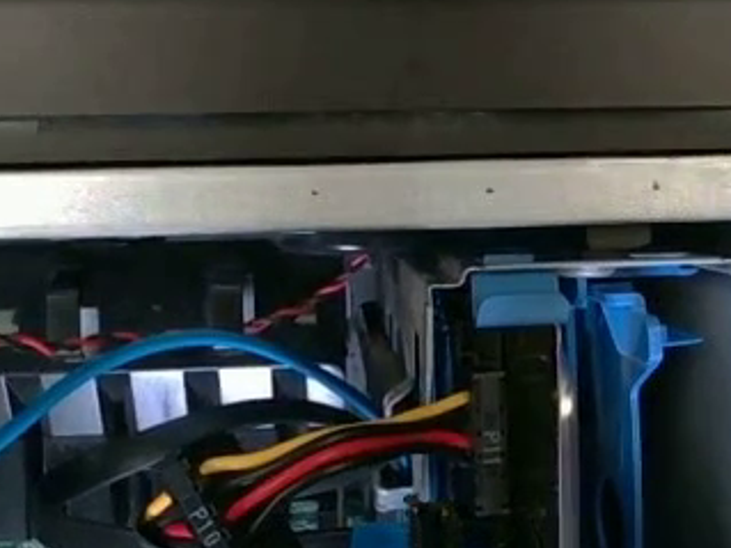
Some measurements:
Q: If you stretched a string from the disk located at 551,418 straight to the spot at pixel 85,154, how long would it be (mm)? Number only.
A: 93
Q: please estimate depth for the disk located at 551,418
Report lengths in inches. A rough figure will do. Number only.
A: 7
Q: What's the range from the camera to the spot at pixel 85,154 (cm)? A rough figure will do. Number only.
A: 14
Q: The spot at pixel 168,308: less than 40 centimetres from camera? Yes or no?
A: Yes.
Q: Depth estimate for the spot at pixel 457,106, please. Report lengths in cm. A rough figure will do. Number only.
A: 14
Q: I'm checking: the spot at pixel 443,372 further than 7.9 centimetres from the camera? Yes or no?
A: Yes.
